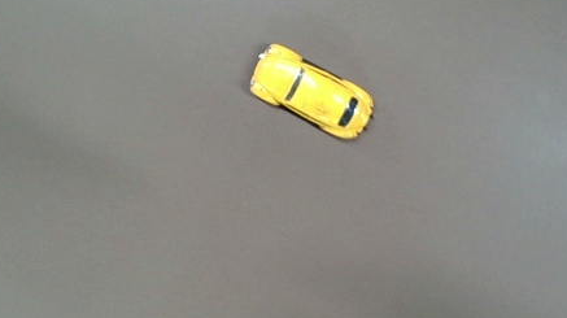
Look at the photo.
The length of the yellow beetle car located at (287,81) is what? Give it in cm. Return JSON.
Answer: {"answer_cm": 10.4}
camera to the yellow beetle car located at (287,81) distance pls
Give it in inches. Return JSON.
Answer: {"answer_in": 16.1}
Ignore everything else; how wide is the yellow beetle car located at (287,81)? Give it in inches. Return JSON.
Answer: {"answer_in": 1.7}
